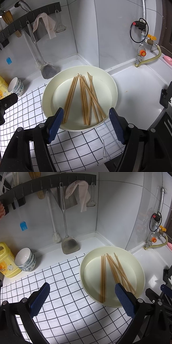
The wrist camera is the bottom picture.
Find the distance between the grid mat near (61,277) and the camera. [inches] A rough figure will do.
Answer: approx. 14 in
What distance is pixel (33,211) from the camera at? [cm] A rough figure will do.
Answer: approx. 27 cm
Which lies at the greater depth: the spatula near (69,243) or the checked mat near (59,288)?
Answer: the spatula
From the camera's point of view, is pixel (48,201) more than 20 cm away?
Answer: yes
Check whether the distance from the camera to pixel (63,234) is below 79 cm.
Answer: yes
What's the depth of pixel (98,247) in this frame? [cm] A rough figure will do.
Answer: approx. 38 cm
